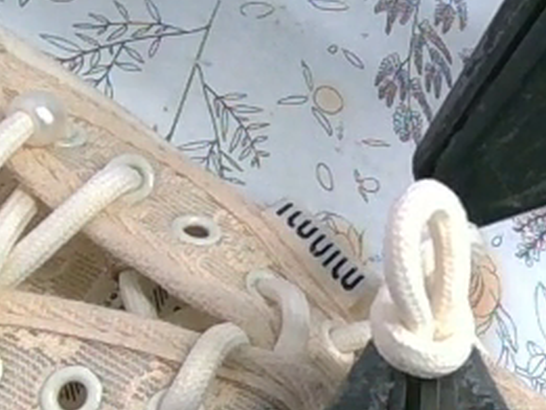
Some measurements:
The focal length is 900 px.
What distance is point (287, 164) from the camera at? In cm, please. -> 25.2
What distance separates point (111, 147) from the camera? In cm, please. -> 17.4
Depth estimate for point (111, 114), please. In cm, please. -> 18.4
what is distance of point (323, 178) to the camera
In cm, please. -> 25.4
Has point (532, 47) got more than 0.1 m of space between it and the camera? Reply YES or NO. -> YES
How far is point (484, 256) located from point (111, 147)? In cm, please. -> 13.0
